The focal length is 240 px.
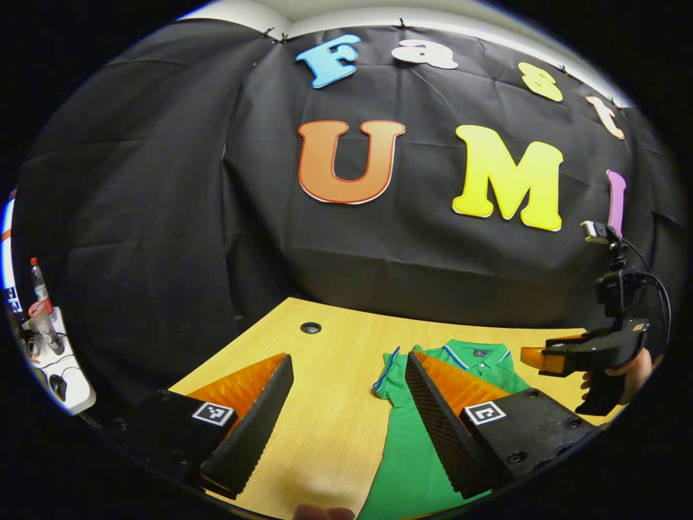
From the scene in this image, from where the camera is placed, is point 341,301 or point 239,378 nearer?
point 239,378

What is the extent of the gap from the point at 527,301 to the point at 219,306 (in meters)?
0.93

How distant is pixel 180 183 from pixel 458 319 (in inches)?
34.18

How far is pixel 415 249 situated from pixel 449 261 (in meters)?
0.09

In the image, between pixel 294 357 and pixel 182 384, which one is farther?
pixel 294 357

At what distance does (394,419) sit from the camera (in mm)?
264

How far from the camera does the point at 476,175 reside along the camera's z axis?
472mm

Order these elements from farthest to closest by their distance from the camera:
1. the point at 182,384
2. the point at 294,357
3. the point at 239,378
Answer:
the point at 294,357, the point at 182,384, the point at 239,378

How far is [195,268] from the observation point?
0.56 meters

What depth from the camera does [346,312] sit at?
624 millimetres

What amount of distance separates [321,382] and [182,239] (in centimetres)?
52.9

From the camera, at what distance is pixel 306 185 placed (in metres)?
0.60

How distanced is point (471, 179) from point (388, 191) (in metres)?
0.22

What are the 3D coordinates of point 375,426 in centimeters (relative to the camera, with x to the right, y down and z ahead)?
(4.0, 27.6, 25.2)

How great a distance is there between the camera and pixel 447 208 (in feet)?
1.69

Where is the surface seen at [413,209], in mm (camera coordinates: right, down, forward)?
(165, -144, 541)

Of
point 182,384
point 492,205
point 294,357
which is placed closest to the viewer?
point 182,384

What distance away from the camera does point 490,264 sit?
0.51 m

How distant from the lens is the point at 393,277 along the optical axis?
0.59m

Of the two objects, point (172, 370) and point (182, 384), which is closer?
point (182, 384)

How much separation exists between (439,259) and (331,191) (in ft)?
1.13

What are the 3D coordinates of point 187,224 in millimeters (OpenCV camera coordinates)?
(-433, -110, 513)

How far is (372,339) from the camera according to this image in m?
0.50
